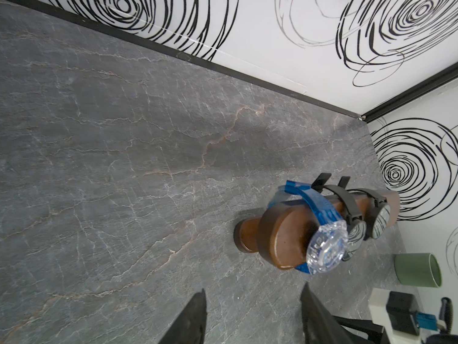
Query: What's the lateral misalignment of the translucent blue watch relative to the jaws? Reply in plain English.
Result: Measured left/right from the fingertips, the translucent blue watch sits 2.1 inches to the right.
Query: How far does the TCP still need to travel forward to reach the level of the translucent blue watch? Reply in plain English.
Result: The approach depth from the fingertips to the translucent blue watch is about 2.0 inches.
